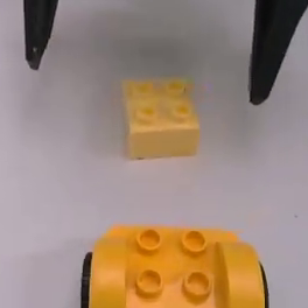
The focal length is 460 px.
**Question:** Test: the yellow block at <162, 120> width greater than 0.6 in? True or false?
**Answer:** true

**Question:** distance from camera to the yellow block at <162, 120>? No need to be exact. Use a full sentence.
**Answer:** The camera sees the yellow block at <162, 120> at a depth of 8 in.

